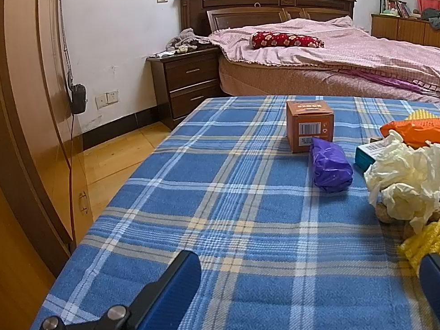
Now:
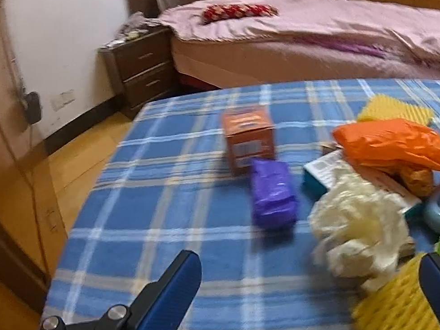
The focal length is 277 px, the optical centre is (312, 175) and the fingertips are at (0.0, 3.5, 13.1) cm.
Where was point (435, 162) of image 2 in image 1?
out of view
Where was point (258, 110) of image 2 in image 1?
[319, 102]
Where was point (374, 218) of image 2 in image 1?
[421, 167]
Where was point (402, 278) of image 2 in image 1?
out of view
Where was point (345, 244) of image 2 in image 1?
[397, 183]
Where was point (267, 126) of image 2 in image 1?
[329, 112]
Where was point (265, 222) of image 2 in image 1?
[324, 179]
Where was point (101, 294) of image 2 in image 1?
[153, 227]
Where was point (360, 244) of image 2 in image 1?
[409, 185]
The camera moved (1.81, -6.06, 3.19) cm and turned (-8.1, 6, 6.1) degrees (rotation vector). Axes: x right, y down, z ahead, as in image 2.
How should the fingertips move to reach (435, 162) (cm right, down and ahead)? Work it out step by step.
Match in image 1: out of view, so can't triangulate
Estimated depth ≈ 19.5 cm
Right of the camera ≈ 9.3 cm
Down from the camera ≈ -1.0 cm
Offset = (right, down, depth) - fingertips = (9.3, -1.0, 19.5) - (0.0, 3.5, 13.1) = (9.3, -4.5, 6.4) cm
Is that point where the fingertips would close? no
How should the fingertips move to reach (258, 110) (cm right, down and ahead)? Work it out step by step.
Match in image 1: (319, 102)
Lens distortion: small
Without the rotation = (319, 102) rotated by (8.1, -6, -6.1) degrees = (279, 59)
Disparity in y = 59 - 110 = -51 px
Pixels from centre = 59 - 175 = -116 px
Depth = (focal length * move down - pixels from centre * move ahead) / disparity = (277 * (-6.06) - (-116) * 3.19) / (-51) = (-1678.62 - (-370.04)) / (-51) = -1308.58 / (-51) = 25.7 cm
Right of the camera ≈ -5.1 cm
Down from the camera ≈ -6.3 cm
Offset = (right, down, depth) - fingertips = (-5.1, -6.3, 25.7) - (0.0, 3.5, 13.1) = (-5.1, -9.8, 12.6) cm
Is that point where the fingertips would close? no
